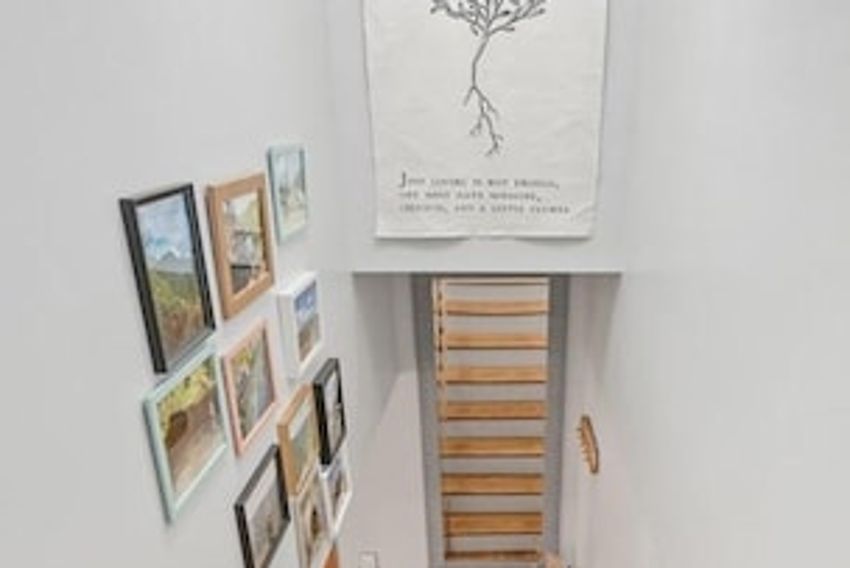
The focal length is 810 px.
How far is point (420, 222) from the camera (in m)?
3.536
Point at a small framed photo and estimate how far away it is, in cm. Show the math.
Pixel: (169, 272)
Edges: (157, 194), (180, 362)
Span in the image = √((180 − 157)² + (362 − 194)²) = 170 px
True span ≈ 38.9 cm
Distance = focal length × true span / span in the image = 810 × 38.9 / 170 = 185.3 cm
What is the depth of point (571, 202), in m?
3.510
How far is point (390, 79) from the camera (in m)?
3.269
